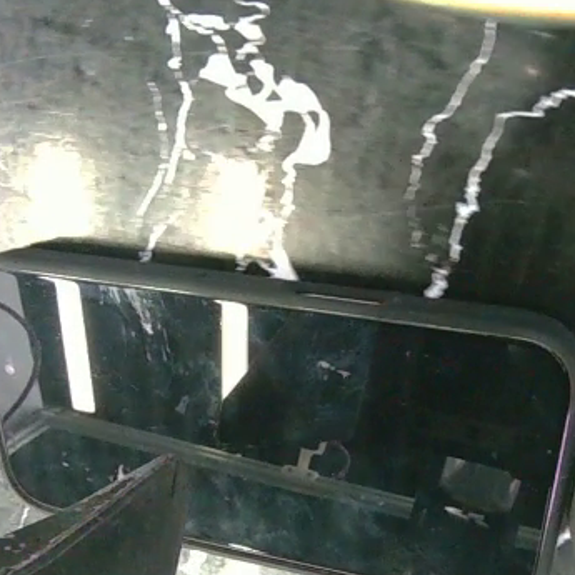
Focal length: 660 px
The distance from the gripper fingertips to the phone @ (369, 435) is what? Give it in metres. The gap between the jaw tips and the phone @ (369, 435) is about 0.008 metres.
